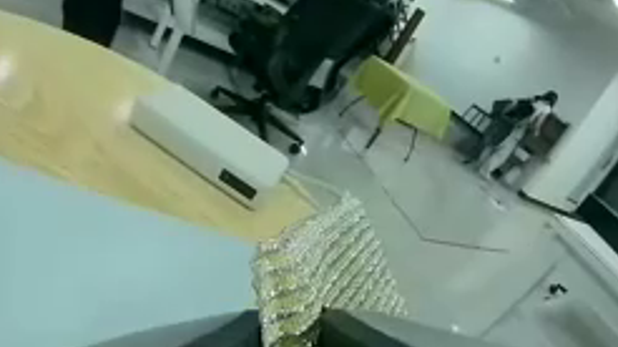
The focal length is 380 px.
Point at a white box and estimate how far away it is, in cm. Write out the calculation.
Position in the image: (214, 144)
Opposite edges: (138, 95), (272, 185)
Span in the image = sqrt((272 - 138)^2 + (185 - 95)^2) = 161 px
Real span ≈ 13.8 cm
Depth = focal length * real span / span in the image = 380 * 13.8 / 161 = 32.6 cm
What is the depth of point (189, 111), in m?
0.34
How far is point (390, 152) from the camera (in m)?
3.51
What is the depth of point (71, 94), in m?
0.30
